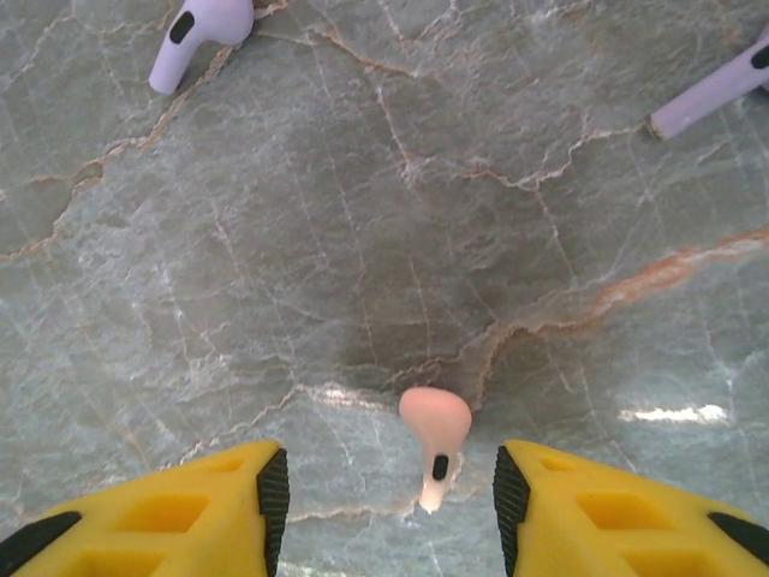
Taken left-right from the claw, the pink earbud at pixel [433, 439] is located 0.9 centimetres to the right.
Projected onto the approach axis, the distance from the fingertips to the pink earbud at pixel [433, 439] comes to 0.9 centimetres.
